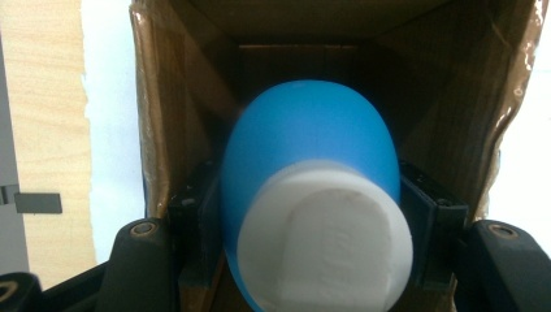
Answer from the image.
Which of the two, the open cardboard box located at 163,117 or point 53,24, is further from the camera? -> point 53,24
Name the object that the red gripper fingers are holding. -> The gripper is black, and it holds a blue bottle with a white cap.
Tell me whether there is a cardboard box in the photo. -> Yes, there is.
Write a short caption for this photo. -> Gripper holding a bottle over a box
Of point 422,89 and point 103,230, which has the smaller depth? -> point 422,89
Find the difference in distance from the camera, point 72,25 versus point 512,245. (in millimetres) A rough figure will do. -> around 182 millimeters
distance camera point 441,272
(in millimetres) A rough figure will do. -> around 75 millimeters
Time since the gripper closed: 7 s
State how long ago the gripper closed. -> 7 s
